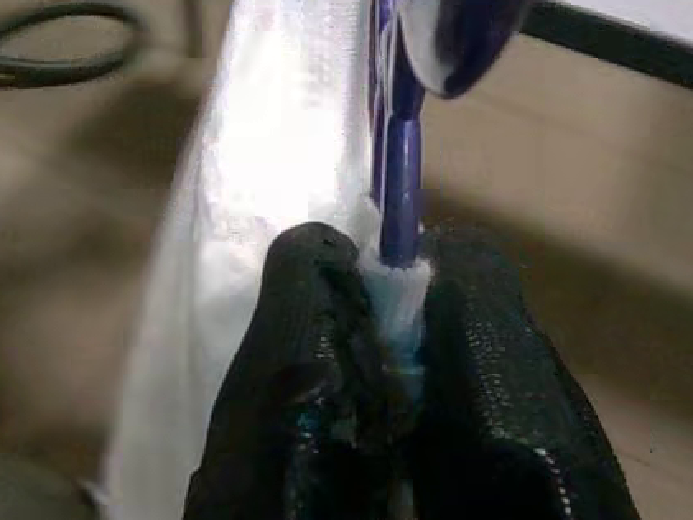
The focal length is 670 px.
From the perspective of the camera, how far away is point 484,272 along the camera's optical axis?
74mm

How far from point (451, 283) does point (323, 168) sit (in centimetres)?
5.1

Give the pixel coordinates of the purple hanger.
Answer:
(399, 135)

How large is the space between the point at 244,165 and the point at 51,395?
821 mm

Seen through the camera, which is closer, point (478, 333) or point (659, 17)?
point (478, 333)

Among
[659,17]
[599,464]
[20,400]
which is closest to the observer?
[599,464]

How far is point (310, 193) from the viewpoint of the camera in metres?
0.115

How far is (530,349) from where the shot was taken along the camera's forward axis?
0.066m

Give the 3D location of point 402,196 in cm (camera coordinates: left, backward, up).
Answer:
(-0.7, -8.2, 0.8)

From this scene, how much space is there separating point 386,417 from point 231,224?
56 millimetres

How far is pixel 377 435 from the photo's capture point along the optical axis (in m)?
0.064

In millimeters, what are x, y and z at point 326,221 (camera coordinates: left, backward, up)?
(4, -110, 7)

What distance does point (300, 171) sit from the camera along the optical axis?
117 millimetres

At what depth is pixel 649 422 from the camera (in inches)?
35.15

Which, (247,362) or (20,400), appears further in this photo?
(20,400)

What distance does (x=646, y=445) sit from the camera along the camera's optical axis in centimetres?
88.3

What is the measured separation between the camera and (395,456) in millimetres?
71
